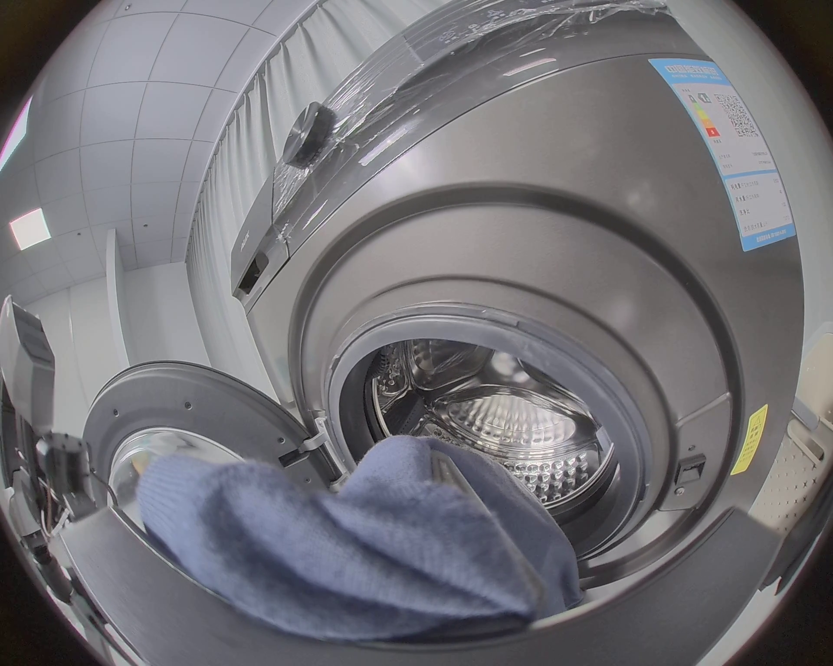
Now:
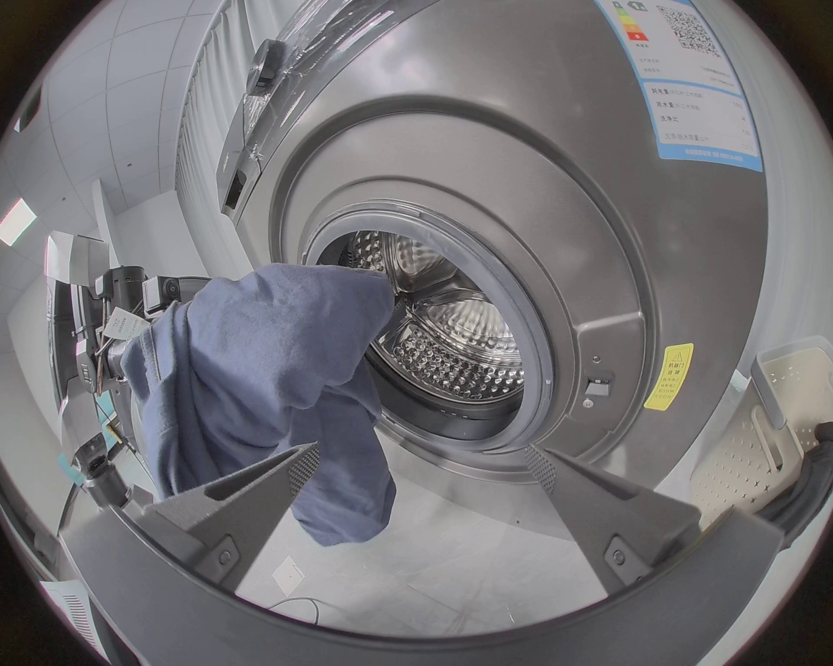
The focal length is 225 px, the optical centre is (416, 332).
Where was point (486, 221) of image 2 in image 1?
[588, 328]
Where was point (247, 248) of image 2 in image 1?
[259, 340]
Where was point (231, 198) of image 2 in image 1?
[246, 282]
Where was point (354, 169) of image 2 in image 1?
[416, 266]
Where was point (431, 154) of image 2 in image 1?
[524, 253]
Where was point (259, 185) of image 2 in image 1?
[283, 272]
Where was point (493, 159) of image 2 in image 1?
[600, 260]
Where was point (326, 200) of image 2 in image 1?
[372, 300]
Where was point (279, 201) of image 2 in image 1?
[307, 295]
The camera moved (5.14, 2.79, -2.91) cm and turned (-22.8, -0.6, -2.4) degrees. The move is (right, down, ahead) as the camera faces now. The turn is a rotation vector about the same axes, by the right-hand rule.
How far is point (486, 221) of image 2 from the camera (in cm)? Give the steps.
Same point in image 1: (588, 328)
Lens distortion: too large to triangulate
Estimated depth: about 12.2 cm
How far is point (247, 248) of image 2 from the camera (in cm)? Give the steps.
Same point in image 1: (259, 340)
Lens distortion: too large to triangulate
Estimated depth: about 32.1 cm
